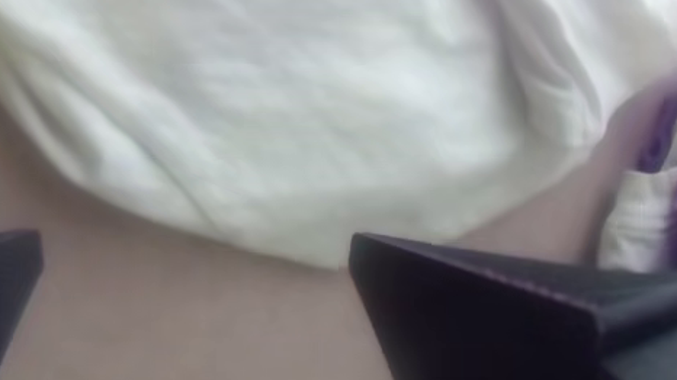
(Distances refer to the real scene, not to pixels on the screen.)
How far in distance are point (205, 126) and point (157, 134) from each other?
16 millimetres

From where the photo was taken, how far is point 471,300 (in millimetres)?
74

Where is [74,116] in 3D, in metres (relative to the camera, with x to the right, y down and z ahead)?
(-0.067, -0.018, 0.114)

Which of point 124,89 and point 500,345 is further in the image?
point 124,89

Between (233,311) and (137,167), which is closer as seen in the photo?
(137,167)

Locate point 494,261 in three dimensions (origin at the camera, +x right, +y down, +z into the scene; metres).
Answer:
(0.025, 0.012, 0.076)

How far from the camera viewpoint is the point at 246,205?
5.65 inches

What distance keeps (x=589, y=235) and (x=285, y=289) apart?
175 millimetres

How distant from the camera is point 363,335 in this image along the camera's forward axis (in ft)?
0.662

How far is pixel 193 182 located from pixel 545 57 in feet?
0.573

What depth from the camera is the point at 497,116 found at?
211 millimetres

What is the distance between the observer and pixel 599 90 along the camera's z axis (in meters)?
0.237

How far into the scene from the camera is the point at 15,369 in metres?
0.148

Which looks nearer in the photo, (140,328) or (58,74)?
(58,74)

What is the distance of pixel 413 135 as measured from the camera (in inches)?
7.05

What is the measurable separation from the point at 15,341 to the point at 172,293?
2.42 inches

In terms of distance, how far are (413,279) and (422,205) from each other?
0.107 metres

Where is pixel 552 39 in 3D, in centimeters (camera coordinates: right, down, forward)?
(10.7, -6.6, 21.8)

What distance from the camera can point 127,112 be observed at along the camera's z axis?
0.120 meters

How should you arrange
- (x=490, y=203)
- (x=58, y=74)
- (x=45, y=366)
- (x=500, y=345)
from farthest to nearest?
(x=490, y=203) > (x=45, y=366) > (x=58, y=74) > (x=500, y=345)

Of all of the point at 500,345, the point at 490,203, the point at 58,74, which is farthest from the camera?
the point at 490,203

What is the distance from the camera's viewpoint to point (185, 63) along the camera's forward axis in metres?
0.130

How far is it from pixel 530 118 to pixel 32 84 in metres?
0.203
